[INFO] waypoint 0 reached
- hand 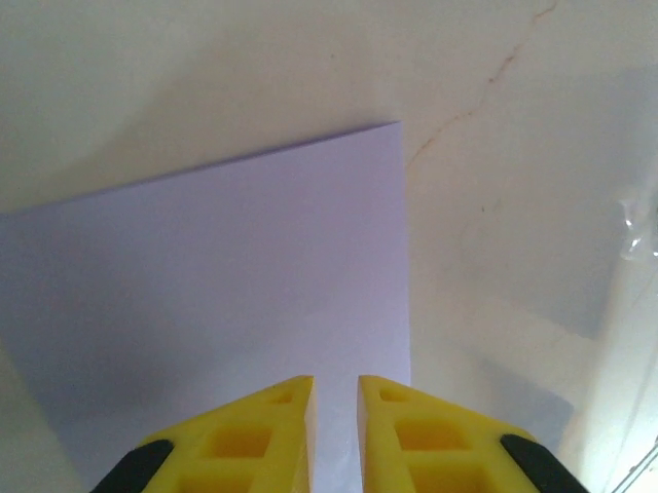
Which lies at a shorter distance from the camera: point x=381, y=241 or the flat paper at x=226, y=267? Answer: I'd say the flat paper at x=226, y=267.
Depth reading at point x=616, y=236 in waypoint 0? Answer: Point x=616, y=236 in waypoint 0 sits about 23.5 cm away.
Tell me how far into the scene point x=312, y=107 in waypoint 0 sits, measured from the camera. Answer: Somewhere near 9.6 cm.
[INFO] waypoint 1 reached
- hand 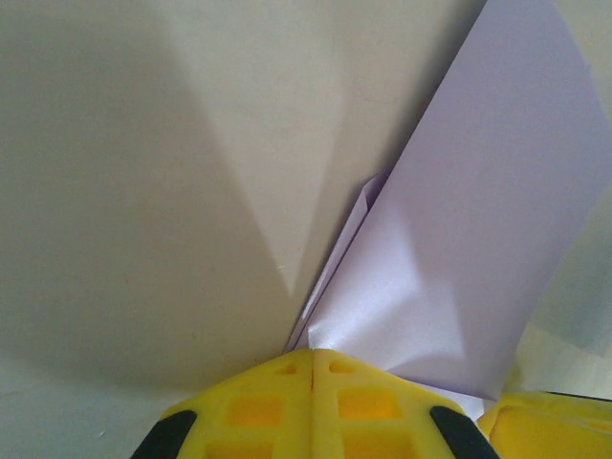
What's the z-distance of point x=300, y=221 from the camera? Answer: 8.2 cm or so.
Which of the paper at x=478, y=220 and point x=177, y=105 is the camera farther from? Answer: The paper at x=478, y=220 is further.
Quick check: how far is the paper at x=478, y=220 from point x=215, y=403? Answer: The distance is about 9.0 cm.
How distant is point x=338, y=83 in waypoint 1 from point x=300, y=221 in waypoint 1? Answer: It's about 3.0 cm.
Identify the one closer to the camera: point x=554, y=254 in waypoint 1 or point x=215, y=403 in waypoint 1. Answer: Point x=215, y=403 in waypoint 1 is nearer the lens.
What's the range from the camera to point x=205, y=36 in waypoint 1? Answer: Maybe 6.2 cm.
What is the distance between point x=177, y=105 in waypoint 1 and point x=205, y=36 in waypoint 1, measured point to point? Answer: Straight line: 1.2 cm.
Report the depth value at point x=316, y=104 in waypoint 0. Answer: Its depth is about 9.7 cm.
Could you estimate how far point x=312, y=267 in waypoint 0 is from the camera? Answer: Depth: 11.1 cm.
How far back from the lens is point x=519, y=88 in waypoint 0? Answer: 14.0 cm.
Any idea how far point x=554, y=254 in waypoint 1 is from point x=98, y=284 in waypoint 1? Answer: ~15.4 cm
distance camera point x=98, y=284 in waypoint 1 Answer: I'd estimate 6.5 cm.
